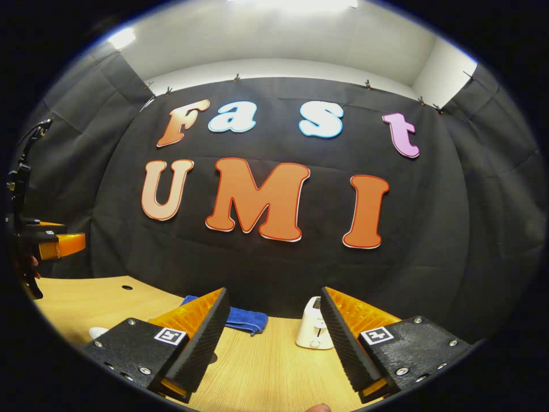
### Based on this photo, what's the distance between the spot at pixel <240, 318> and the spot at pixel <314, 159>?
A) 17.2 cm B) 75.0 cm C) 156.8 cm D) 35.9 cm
B

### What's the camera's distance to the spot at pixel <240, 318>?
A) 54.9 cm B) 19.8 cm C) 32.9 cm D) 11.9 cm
A

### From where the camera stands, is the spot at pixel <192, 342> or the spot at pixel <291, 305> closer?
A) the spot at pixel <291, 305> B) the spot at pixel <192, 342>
B

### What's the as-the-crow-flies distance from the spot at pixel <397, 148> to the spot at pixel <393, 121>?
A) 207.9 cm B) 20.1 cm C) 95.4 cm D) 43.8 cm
B

